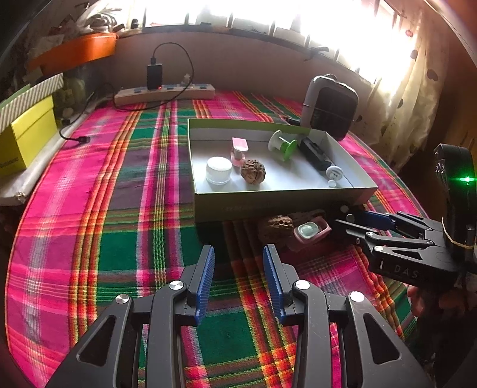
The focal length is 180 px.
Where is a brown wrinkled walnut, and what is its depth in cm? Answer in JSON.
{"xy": [252, 170], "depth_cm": 18.7}
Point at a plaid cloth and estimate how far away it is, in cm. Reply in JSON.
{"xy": [106, 226], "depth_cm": 13.7}
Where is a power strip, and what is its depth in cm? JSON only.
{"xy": [197, 90], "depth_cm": 37.9}
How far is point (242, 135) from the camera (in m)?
0.261
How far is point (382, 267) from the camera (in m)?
0.097
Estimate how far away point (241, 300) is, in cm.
12.2
